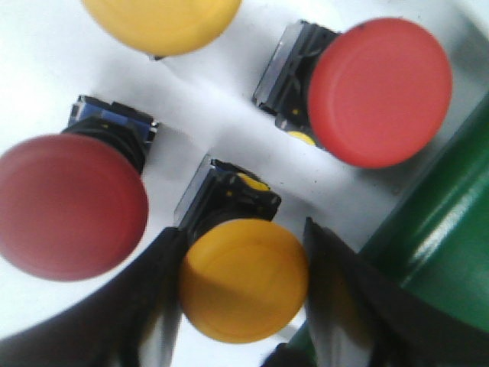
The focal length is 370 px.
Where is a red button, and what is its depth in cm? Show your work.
Position in the image: (380, 87)
Endpoints: (319, 62), (441, 123)
Size in the image = sqrt((441 - 319)**2 + (123 - 62)**2) = 136 px
Physical size ~ 3.8 cm
Distance = focal length * physical size / size in the image = 370 * 3.8 / 136 = 10.3 cm
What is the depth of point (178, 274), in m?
0.107
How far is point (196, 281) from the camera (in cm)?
10.3
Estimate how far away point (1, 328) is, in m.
0.176
